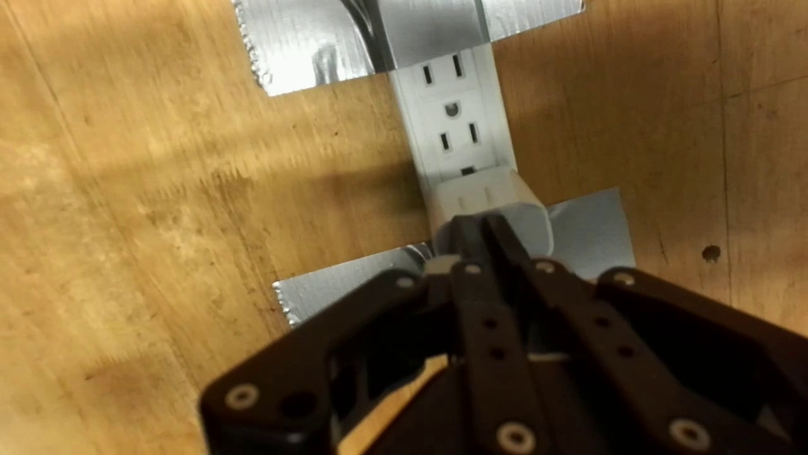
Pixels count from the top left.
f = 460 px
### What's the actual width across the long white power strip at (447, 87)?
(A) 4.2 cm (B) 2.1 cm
A

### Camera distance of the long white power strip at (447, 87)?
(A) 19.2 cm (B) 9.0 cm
A

